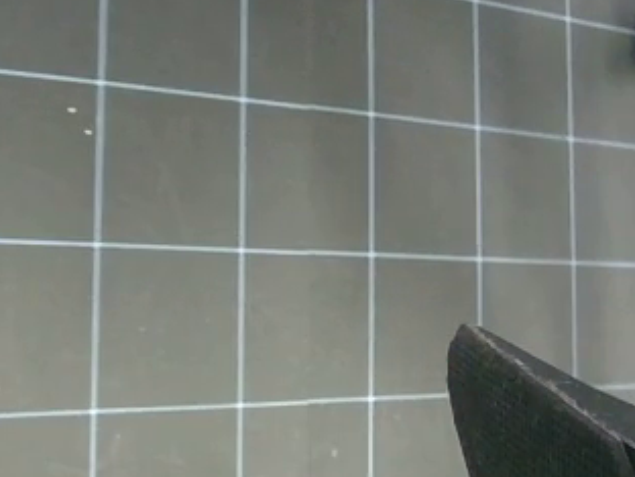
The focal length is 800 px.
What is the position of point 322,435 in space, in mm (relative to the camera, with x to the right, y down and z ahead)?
(3, 144, 588)

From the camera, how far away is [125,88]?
531mm

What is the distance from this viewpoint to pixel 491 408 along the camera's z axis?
134 mm

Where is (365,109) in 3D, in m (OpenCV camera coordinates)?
(0.035, -0.100, 0.628)

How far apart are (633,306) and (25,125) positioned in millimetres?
556

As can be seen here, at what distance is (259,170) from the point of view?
578 mm

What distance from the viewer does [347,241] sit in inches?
24.03

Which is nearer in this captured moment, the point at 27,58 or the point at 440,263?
the point at 27,58

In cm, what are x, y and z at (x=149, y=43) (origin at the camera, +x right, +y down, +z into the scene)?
(-11.6, -13.4, 54.3)

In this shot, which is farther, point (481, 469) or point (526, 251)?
point (526, 251)

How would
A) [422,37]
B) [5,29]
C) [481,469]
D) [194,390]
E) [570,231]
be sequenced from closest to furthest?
[481,469], [5,29], [194,390], [422,37], [570,231]

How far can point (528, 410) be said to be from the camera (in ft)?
0.390

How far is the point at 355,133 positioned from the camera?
0.622 metres

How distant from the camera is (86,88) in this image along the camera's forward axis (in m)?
0.518

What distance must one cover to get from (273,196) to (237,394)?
14.4cm

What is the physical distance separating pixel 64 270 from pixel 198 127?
0.451 ft

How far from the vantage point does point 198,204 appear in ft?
1.810

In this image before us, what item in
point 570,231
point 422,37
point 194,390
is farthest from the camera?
point 570,231

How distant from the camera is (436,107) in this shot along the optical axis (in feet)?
2.177

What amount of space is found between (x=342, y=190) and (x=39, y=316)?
0.803 ft

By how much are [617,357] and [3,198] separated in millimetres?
546

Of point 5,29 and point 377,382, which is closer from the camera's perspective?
point 5,29

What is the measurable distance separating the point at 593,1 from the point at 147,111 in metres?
0.448
